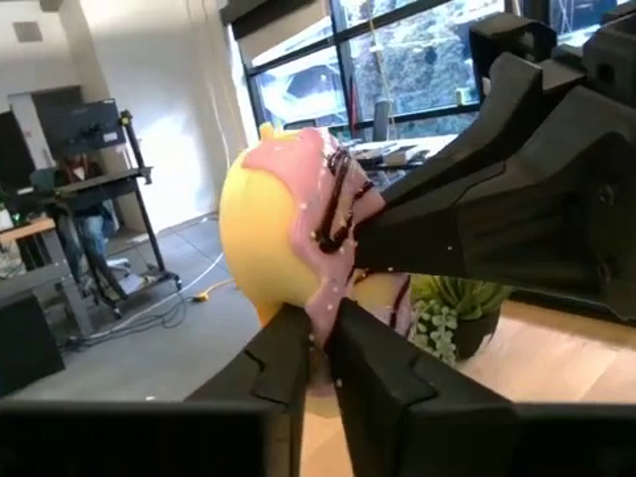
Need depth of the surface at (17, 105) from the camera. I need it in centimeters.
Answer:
372.7
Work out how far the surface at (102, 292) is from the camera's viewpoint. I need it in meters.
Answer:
2.876
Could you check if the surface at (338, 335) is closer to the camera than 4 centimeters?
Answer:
No.
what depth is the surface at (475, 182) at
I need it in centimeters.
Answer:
12.4
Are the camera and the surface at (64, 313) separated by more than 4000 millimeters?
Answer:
No.
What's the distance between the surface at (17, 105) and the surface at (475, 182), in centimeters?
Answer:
473.3
